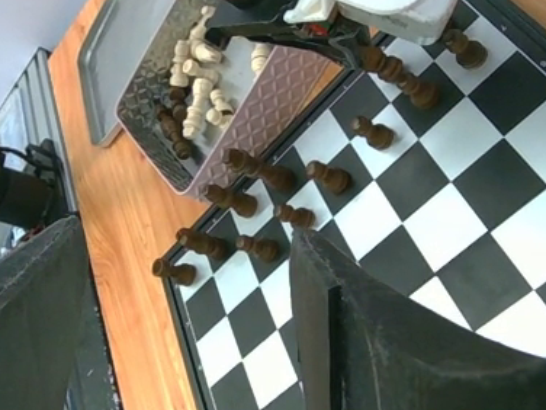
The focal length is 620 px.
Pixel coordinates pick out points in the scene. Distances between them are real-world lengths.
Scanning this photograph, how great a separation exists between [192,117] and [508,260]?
30.5 centimetres

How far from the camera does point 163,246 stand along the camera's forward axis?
55.0 centimetres

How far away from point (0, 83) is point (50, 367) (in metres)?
0.927

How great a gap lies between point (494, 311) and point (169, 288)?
26.0 cm

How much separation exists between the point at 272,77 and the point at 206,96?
112 millimetres

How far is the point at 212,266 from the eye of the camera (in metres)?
0.464

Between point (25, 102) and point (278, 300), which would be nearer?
point (278, 300)

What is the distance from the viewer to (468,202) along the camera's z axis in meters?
0.339

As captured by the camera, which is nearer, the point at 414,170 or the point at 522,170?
the point at 522,170

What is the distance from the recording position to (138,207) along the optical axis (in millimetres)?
596

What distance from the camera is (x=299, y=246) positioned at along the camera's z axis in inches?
5.08

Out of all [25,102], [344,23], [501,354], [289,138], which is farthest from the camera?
[25,102]

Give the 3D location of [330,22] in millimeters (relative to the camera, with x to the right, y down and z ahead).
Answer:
(24, -77, 261)

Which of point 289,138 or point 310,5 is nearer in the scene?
point 310,5

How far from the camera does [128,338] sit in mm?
548

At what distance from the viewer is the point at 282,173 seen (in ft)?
1.412

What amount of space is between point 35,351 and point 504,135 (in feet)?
0.948

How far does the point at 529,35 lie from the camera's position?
1.118 ft

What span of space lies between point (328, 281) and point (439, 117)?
0.282 m

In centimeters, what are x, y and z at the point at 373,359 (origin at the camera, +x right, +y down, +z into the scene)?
(1.1, 1.7, 7.4)

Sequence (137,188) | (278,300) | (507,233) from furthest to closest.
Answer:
(137,188) > (278,300) > (507,233)

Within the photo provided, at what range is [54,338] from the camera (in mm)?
116

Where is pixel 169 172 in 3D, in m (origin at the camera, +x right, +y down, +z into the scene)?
(-0.087, -0.028, 0.515)
